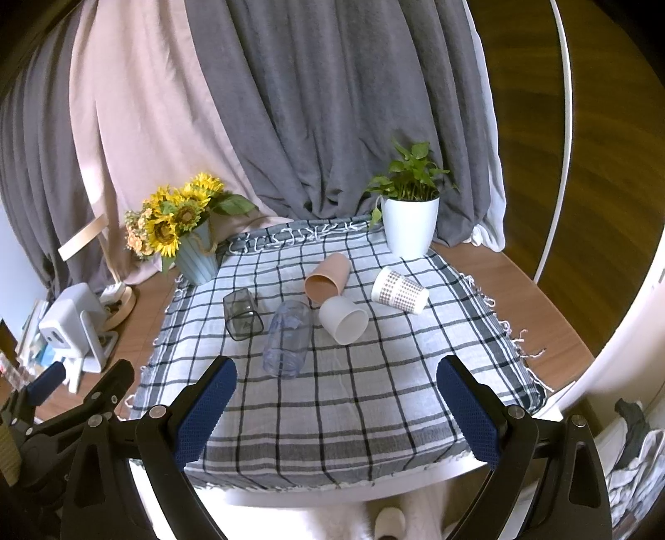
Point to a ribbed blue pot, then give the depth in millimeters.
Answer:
[198,257], 572 millimeters

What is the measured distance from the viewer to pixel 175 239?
1.444 feet

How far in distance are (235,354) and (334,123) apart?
53.5cm

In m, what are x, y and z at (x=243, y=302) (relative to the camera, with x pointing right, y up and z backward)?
(-0.172, -0.031, -0.457)

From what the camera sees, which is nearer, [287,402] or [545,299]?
[287,402]

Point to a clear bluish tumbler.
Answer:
(288,339)

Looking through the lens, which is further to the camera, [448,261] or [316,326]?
[448,261]

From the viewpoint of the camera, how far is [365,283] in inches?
21.58

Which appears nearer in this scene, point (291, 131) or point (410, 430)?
point (410, 430)

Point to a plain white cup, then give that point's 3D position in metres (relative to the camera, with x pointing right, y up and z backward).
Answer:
[343, 320], at (0.012, -0.054, -0.393)

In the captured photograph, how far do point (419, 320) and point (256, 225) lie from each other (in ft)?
1.765

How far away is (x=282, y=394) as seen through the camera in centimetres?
36.1

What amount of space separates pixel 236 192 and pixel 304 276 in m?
0.315

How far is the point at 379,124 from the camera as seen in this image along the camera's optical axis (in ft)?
1.804

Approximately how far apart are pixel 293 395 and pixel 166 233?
41.8 cm

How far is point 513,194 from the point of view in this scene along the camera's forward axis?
0.495 m

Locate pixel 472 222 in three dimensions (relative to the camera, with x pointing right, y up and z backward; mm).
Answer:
(351, 163, -579)

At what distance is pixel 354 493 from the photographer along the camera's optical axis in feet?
1.402

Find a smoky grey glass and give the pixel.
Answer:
(242,315)

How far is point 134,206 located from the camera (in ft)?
1.775

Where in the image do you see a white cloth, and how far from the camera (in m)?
(352, 399), 0.343 m

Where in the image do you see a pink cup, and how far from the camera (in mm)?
(326, 278), 518 mm

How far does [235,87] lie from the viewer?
435 millimetres
